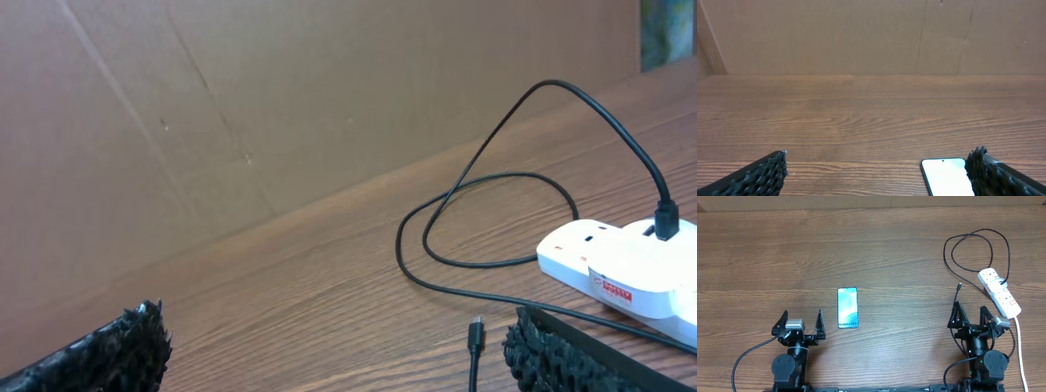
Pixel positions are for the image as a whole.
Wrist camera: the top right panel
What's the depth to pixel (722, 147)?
33 centimetres or so.
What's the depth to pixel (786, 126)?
38 centimetres or so.
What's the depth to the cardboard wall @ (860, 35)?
57 centimetres or so.
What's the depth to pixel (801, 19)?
54 centimetres or so.
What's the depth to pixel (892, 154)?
31 centimetres or so.
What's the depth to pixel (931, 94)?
50 centimetres or so.
